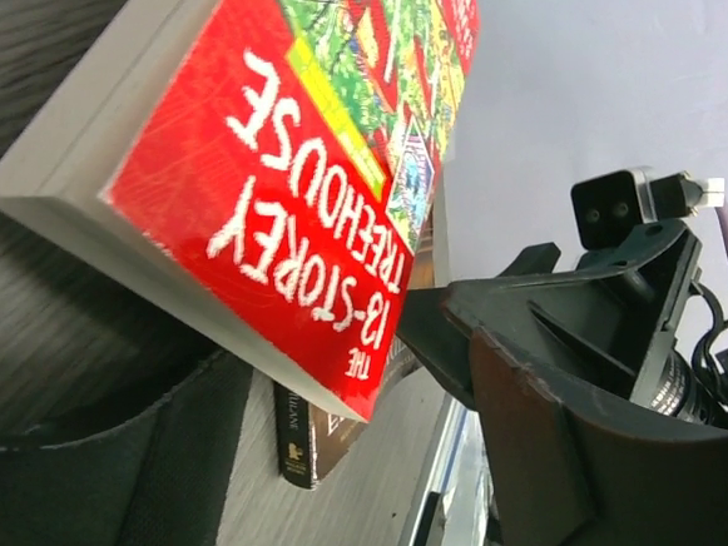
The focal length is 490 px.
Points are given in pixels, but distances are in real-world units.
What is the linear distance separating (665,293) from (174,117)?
0.196m

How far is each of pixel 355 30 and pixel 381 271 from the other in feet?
0.222

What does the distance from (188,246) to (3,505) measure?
4.4 cm

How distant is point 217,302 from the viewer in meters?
0.086

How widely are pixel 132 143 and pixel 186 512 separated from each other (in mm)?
52

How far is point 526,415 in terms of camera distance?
0.257 feet

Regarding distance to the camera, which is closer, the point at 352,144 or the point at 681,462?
the point at 681,462

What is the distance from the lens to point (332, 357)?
12.9 cm

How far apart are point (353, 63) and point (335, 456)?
138mm

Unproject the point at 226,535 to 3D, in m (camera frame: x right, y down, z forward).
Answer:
(-0.025, 0.047, 0.088)

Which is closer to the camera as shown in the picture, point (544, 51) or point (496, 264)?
point (544, 51)

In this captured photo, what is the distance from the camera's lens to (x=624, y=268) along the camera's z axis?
0.192m

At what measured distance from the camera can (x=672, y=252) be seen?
0.671 feet

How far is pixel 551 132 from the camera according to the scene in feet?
1.335

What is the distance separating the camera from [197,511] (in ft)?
0.240

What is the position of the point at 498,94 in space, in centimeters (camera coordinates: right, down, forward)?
(11.1, -14.7, 40.2)

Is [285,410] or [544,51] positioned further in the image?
[544,51]

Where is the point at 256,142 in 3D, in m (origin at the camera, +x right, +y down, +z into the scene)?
(-0.020, -0.024, 0.090)

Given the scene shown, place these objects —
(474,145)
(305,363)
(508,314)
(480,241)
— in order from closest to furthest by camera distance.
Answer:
1. (305,363)
2. (508,314)
3. (474,145)
4. (480,241)

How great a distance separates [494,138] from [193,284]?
0.392 m

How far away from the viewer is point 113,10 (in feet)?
0.313

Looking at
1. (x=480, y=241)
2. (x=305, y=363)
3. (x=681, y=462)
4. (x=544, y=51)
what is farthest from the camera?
(x=480, y=241)

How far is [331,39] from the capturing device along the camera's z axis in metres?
0.110
